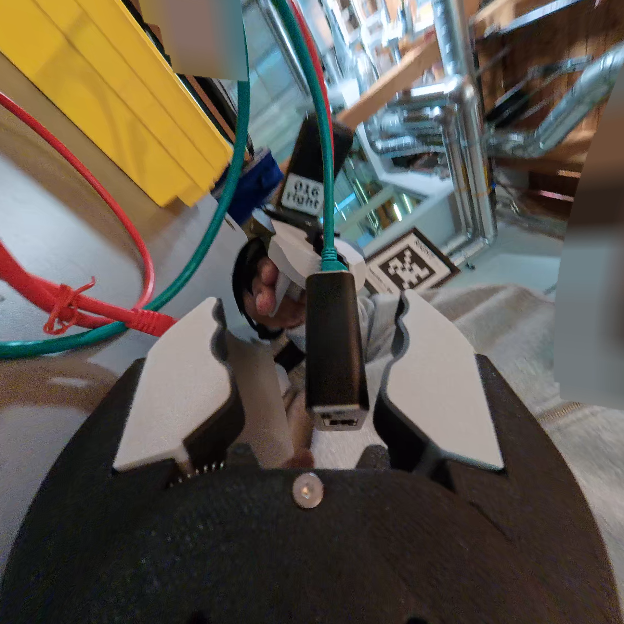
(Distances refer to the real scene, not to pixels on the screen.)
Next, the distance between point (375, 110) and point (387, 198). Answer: About 161 cm
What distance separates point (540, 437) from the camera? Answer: About 6 cm
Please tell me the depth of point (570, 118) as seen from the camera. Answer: About 173 cm
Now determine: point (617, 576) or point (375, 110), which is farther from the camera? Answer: Point (375, 110)
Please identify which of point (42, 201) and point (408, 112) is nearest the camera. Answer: Point (42, 201)
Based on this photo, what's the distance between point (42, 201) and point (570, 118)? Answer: About 273 cm
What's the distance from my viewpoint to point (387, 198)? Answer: About 408 cm
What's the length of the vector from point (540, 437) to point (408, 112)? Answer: About 366 cm
